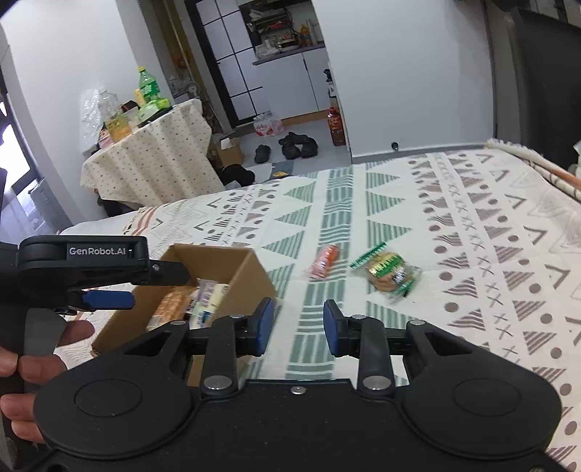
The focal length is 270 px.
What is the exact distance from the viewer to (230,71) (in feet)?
9.067

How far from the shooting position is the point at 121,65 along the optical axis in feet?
4.026

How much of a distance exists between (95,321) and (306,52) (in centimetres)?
261.3

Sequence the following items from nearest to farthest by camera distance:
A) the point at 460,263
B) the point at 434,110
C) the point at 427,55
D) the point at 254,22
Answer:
the point at 460,263
the point at 427,55
the point at 434,110
the point at 254,22

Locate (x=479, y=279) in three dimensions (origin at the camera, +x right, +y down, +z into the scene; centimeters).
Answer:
(22.9, 5.2, 28.3)

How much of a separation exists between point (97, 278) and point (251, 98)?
11.087 feet

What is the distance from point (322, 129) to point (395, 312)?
2237 millimetres

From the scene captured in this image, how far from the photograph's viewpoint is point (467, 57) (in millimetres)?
984

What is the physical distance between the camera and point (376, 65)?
3.801 feet

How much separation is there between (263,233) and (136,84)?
1.634 metres

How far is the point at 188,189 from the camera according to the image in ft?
3.029

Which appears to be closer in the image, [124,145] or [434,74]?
[124,145]

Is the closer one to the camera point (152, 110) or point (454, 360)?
point (454, 360)

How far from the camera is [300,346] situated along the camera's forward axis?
29.6cm

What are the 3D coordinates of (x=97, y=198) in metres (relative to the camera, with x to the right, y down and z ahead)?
(-1.335, -0.267, 1.430)

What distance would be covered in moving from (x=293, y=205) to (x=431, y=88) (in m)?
1.209

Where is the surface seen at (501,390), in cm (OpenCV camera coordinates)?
(4.8, 3.6, 4.2)

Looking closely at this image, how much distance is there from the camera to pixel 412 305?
0.961ft

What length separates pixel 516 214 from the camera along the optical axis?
0.326 meters

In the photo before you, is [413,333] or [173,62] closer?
[413,333]

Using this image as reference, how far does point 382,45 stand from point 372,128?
19.57 inches

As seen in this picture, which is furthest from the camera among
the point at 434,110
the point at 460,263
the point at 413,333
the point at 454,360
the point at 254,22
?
the point at 254,22

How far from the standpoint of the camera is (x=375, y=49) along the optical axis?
3.599ft
